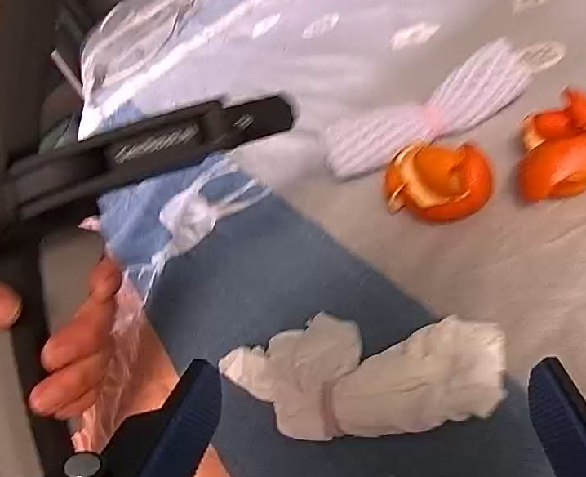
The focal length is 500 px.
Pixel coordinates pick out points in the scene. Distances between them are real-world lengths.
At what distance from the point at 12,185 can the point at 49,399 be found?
89mm

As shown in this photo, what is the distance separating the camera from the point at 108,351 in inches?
8.42

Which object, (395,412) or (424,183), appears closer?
(395,412)

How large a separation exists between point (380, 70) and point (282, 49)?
190 millimetres

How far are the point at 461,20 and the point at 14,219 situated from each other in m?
0.437

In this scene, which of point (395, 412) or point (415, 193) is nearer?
point (395, 412)

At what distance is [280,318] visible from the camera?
294 mm

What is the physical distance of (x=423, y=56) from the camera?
0.427 meters

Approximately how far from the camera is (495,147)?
0.996 feet

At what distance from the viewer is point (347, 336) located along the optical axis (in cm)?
23.5

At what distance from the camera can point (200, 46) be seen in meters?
0.804

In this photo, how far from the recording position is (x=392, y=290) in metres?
0.267

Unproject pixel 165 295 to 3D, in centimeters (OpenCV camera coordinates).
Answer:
(-9.2, 4.0, 34.9)

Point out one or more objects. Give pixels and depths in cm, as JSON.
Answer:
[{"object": "crumpled white tissue", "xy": [383, 376], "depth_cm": 20.9}]

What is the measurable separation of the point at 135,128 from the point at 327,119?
0.274m

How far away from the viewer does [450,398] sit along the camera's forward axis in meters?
0.189

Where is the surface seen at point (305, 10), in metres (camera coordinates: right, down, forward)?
(0.009, -0.323, 0.662)

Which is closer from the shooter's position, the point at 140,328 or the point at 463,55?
the point at 140,328
